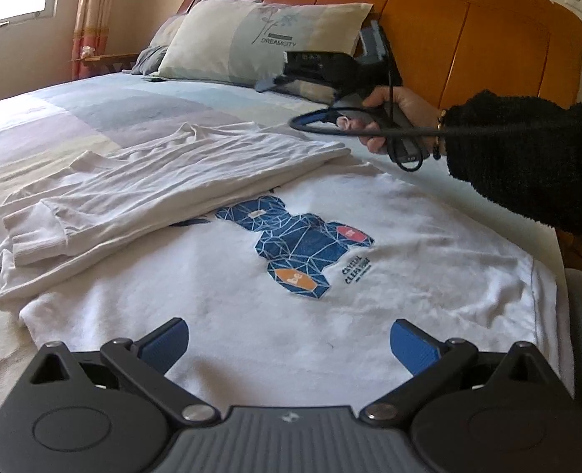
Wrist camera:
i need the depth for the bed seen at column 64, row 107
Use a full sentence.
Answer:
The bed seen at column 64, row 107 lies at roughly 543 mm from the camera.
What's the range from the camera to the spot at pixel column 100, row 345? Use a full sentence.
Answer:
The distance from the camera to the spot at pixel column 100, row 345 is 140 mm.
is the spot at pixel column 249, row 78 further away than 500 mm from cam
Answer:
Yes.
In this picture, how far from the camera is the white shirt seen at column 218, row 300? Use a full sentence.
Answer:
From where the picture was taken, the white shirt seen at column 218, row 300 is about 187 mm away.
Find the depth of the pillow seen at column 263, row 36. Use a full sentence.
Answer:
The pillow seen at column 263, row 36 lies at roughly 791 mm from the camera.
How distant is the pillow seen at column 263, row 36 from the white shirt seen at column 218, row 300? Use a full sentence.
Answer:
Taking depth into account, the white shirt seen at column 218, row 300 and the pillow seen at column 263, row 36 are 879 mm apart.
